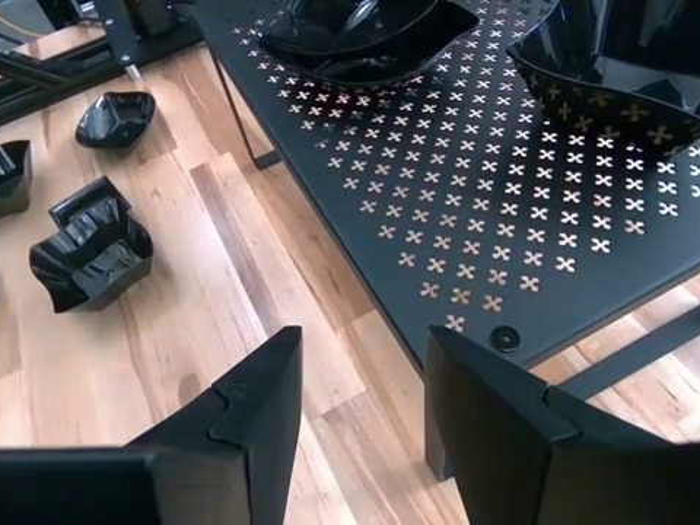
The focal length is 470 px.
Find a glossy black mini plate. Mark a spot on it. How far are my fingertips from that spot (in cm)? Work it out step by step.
Where the fingertips would meet: at (371, 342), depth ≈ 10.9 cm
Glossy black mini plate: at (385, 64), depth ≈ 23.1 cm
Ahead = object depth - fingertip depth = 23.1 - 10.9 = 12.2 cm
Right of the fingertips ≈ 1.9 cm
Down from the fingertips ≈ -11.5 cm
Straight-line distance = √(ahead² + right² + down²) = √(12.2² + 1.9² + (-11.5)²) = 16.9 cm
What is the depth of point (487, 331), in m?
0.163
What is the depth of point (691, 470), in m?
0.038
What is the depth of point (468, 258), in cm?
18.1
